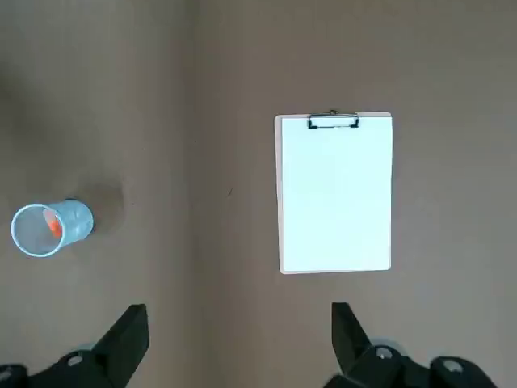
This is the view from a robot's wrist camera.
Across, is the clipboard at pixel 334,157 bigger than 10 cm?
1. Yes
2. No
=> 1
